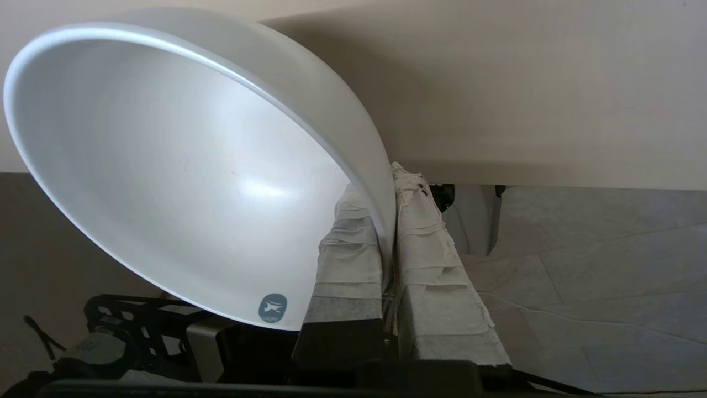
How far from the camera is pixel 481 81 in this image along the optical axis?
141 millimetres

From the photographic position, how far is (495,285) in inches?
62.71

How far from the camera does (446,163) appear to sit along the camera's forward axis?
170 millimetres

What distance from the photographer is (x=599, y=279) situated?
4.581 feet

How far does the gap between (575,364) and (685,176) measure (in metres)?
2.143

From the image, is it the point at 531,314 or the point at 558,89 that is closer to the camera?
the point at 558,89

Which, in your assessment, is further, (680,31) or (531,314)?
(531,314)

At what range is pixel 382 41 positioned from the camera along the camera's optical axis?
0.143 m

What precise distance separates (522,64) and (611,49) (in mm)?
28

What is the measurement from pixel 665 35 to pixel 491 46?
0.175 feet

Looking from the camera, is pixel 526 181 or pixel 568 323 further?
pixel 568 323

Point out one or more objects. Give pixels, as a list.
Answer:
- dish [183,166]

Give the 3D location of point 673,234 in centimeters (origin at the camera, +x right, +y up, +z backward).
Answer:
(105.6, -11.2, -117.1)

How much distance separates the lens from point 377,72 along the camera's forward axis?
152mm

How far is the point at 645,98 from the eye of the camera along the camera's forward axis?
0.128m

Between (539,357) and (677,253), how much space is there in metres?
0.930

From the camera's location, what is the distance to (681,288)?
131.3 cm

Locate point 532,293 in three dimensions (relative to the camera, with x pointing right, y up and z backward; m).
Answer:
(0.777, -0.412, -1.559)
